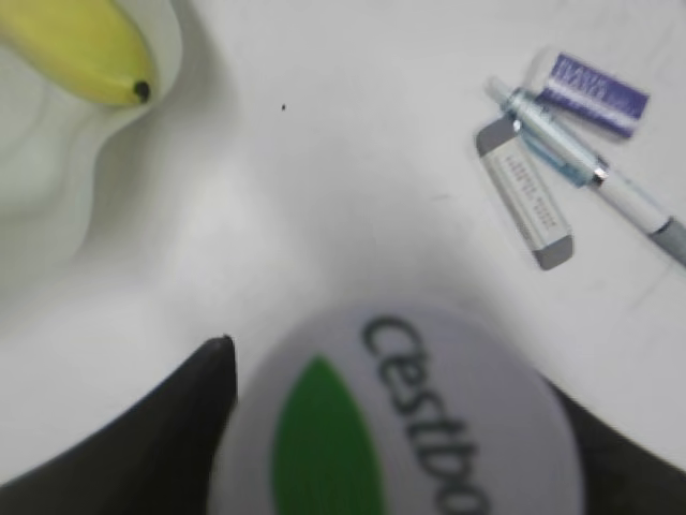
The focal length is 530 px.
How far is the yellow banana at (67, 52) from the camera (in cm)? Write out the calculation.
Real size ≈ 4.4 cm
Edge pixels: (17, 52), (148, 52)
Size in pixels = 148 − 17 = 131 px
Distance = focal length × real size ÷ size in pixels = 530 × 4.4 ÷ 131 = 17.8 cm
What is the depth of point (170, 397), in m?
0.091
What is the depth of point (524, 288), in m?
0.223
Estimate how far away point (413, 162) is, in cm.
22.2
